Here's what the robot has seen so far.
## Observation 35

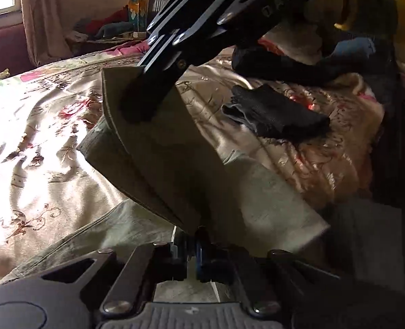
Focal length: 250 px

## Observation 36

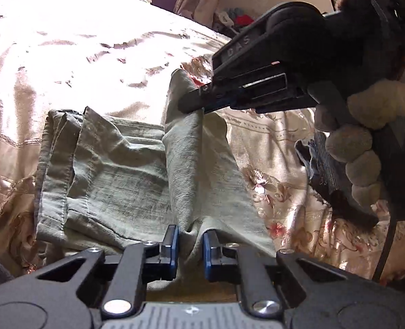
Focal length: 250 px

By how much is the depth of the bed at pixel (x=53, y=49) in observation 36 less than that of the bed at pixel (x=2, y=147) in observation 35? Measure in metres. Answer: 0.084 metres
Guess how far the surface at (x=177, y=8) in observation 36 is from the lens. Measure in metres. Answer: 1.911 metres
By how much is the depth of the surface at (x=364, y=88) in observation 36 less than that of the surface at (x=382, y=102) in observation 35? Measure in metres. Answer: 0.639 metres
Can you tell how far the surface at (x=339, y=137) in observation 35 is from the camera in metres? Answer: 0.560 metres
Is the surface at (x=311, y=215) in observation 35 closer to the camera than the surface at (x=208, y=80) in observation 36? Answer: Yep
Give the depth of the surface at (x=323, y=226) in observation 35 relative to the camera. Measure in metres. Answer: 0.313 metres
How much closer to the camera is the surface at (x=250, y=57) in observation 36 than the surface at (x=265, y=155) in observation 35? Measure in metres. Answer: 0.298 metres
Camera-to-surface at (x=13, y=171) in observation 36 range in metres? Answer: 0.191 metres
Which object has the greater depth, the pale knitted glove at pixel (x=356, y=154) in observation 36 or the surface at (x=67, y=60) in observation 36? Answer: The surface at (x=67, y=60) in observation 36
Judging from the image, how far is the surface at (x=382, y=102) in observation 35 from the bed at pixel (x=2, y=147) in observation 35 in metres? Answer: 1.166 metres
